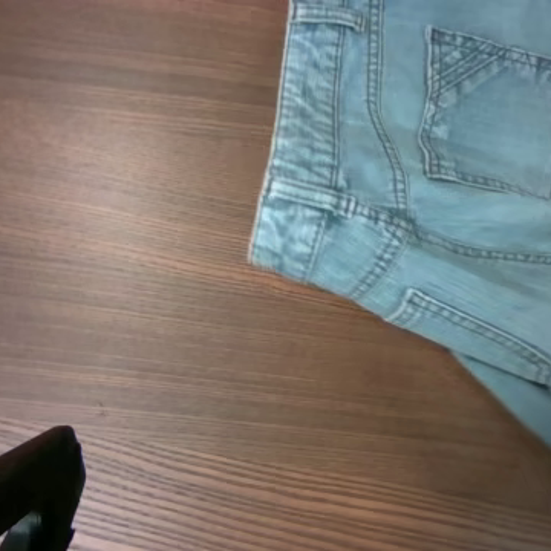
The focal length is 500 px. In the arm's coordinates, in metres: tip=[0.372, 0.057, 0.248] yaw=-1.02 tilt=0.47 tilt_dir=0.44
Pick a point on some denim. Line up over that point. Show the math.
Denim: at (541, 166)
Going straight down, the gripper lands at: (303, 326)
Gap right in the picture ≈ 0.174 m
Gap up in the picture ≈ 0.119 m
Picture right, in the arm's axes = (cos(yaw), sin(yaw)) = (cos(-1.02), sin(-1.02)) = (0.523, -0.852)
Picture up, in the arm's axes = (-sin(yaw), cos(yaw)) = (0.852, 0.523)
Move = gap right * picture right + gap up * picture up = 0.174 * (0.523, -0.852) + 0.119 * (0.852, 0.523) = (0.192, -0.086) m
Goal = tip + move = (0.372, 0.057) + (0.192, -0.086) = (0.564, -0.029) m
Length of the move = sqrt(0.192^2 + (-0.086)^2) = 0.210 m
Lined up already (within 0.02 m)? 0.210 >= 0.02, so no
